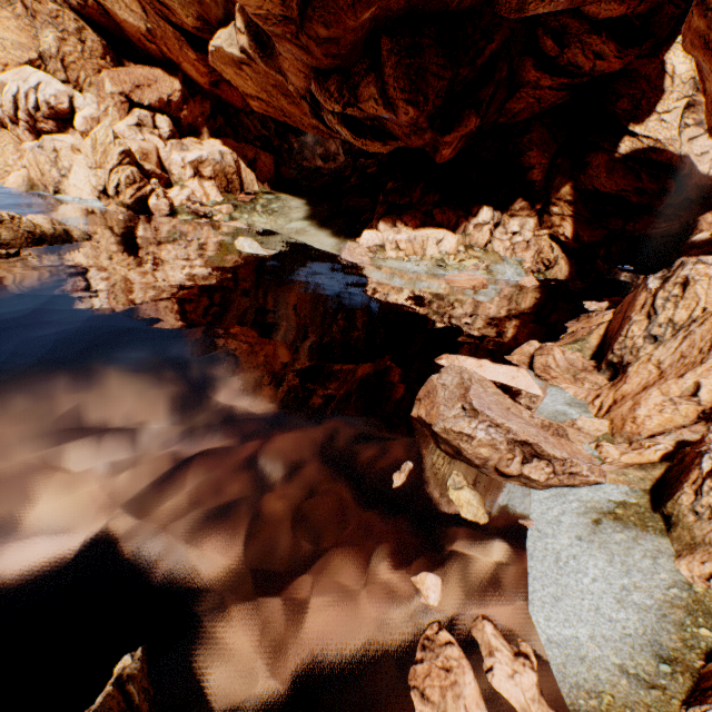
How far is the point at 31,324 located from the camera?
585 inches

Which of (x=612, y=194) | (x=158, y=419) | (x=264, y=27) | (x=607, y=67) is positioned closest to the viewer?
(x=158, y=419)

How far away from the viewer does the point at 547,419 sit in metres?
12.8

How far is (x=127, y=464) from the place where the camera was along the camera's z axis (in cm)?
914

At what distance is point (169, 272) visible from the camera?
23.7 m

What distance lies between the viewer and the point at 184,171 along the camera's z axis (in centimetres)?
4572

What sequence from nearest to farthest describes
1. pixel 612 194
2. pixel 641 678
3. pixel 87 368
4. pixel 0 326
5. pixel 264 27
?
1. pixel 641 678
2. pixel 87 368
3. pixel 0 326
4. pixel 264 27
5. pixel 612 194

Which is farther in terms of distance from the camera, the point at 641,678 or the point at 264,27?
the point at 264,27

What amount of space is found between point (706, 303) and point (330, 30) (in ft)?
91.7

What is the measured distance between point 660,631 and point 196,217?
162 feet

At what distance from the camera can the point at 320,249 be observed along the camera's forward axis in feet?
125

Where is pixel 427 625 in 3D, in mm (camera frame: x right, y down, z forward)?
(1344, 5053, 6668)

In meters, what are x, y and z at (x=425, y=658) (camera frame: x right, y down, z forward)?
(1.21, 5.26, 6.20)

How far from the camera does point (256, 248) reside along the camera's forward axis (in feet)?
106

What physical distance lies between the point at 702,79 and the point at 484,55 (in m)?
15.6

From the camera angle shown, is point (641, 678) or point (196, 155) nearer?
point (641, 678)

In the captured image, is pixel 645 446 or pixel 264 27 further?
pixel 264 27

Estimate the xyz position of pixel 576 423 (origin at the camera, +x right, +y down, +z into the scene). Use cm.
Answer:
(788, 240, 1271)

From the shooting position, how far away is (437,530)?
28.7 feet

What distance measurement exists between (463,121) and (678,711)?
37.0m

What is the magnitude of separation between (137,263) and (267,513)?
75.0 feet

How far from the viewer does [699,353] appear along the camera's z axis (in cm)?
1203

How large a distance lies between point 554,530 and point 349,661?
19.6ft
